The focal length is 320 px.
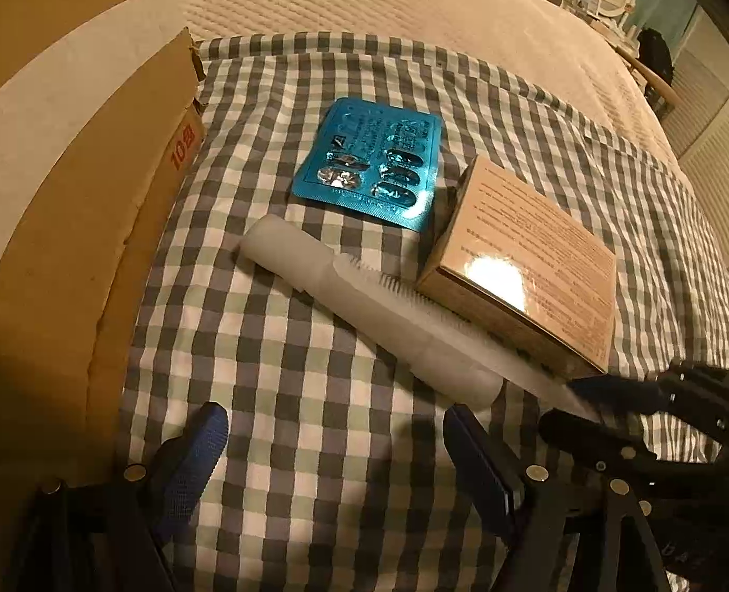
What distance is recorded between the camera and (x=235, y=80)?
0.186m

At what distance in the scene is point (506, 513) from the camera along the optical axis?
0.061m

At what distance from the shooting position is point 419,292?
0.449ft

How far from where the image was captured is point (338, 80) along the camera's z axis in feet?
0.636

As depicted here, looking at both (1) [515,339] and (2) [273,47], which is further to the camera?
(2) [273,47]

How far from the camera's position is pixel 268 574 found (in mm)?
84

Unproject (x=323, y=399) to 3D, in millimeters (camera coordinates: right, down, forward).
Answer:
(-15, 39, 118)

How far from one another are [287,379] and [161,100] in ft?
0.401

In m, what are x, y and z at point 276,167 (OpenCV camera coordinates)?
(-0.045, -0.069, 0.157)

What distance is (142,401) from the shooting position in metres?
0.104

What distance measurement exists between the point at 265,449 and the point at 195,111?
6.87 inches

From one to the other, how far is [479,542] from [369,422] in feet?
0.250

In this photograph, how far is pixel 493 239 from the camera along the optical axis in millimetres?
127

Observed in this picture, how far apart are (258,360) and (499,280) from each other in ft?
0.327

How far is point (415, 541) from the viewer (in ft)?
0.330

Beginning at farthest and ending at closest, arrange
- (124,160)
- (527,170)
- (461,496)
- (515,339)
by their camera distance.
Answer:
1. (527,170)
2. (515,339)
3. (461,496)
4. (124,160)

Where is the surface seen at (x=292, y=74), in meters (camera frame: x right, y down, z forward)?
(-0.048, -0.165, 0.195)

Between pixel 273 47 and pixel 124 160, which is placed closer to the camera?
pixel 124 160

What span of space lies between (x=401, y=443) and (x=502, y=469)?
0.169 feet

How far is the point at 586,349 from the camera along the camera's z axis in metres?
0.120

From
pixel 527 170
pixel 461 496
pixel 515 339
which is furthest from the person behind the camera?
pixel 527 170

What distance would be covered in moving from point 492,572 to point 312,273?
0.516ft
